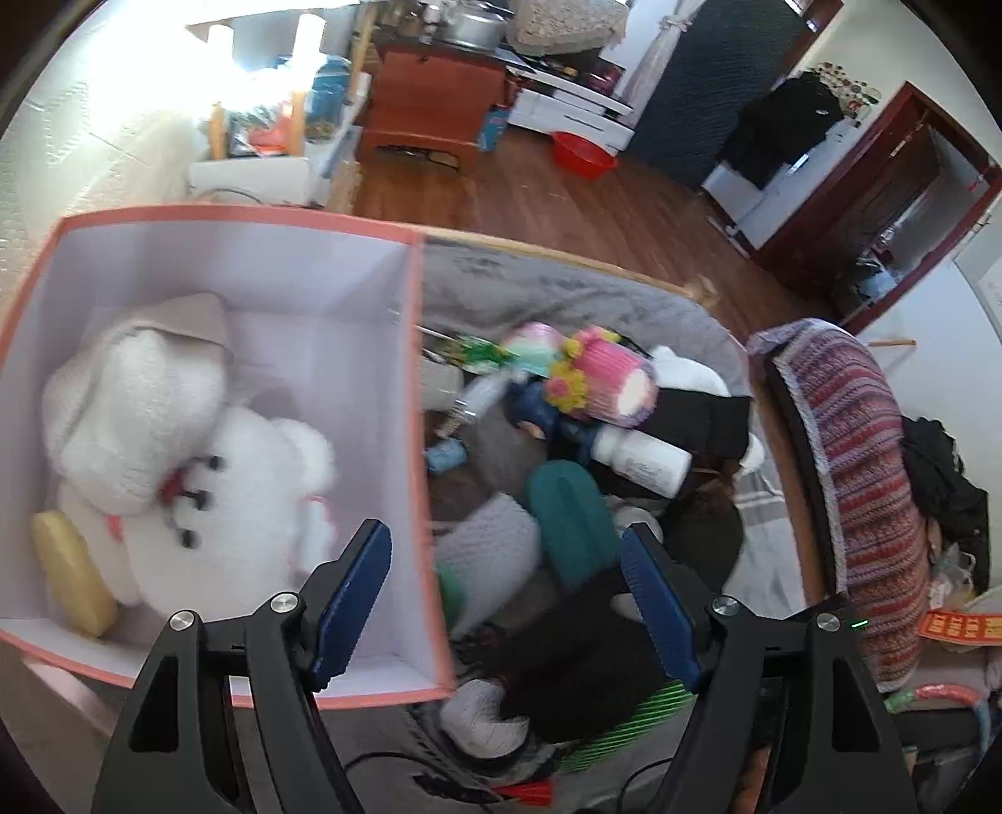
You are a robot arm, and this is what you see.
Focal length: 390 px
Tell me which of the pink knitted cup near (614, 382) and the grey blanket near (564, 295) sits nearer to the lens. The pink knitted cup
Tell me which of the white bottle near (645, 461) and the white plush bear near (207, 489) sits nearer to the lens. The white plush bear
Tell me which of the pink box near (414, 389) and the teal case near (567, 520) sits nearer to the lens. The pink box
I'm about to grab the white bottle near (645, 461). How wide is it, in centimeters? About 4.1 cm
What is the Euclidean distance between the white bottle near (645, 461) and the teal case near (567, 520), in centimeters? About 8.3 cm
